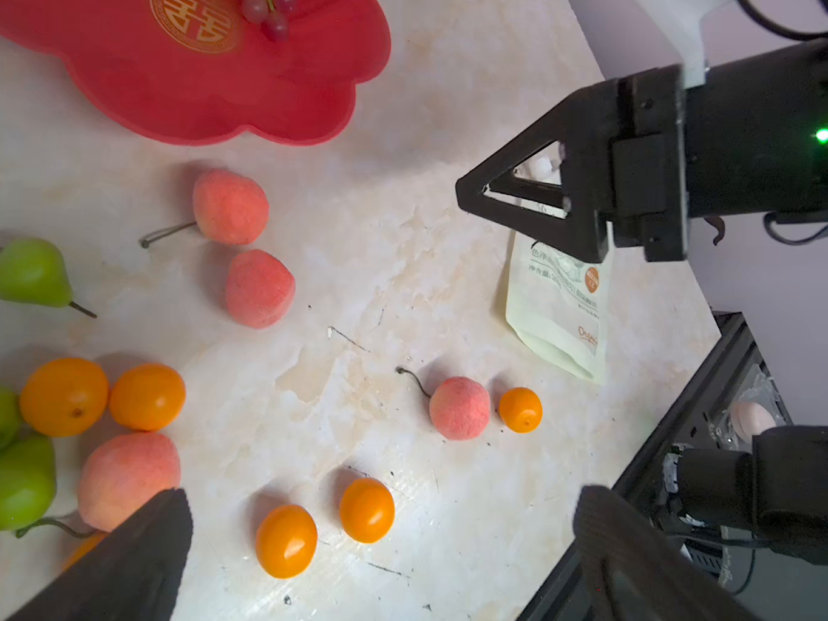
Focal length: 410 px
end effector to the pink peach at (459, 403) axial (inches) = 5.9
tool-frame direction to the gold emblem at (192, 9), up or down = up
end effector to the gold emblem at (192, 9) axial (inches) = 10.8
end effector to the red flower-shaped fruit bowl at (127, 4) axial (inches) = 9.8
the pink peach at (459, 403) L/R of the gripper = right
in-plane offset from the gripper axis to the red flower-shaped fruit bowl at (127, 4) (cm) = left by 15.8; up by 12.0
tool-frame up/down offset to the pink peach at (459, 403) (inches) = down by 4.1
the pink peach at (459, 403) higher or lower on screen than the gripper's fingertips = higher
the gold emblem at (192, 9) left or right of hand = left
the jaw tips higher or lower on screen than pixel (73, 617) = higher
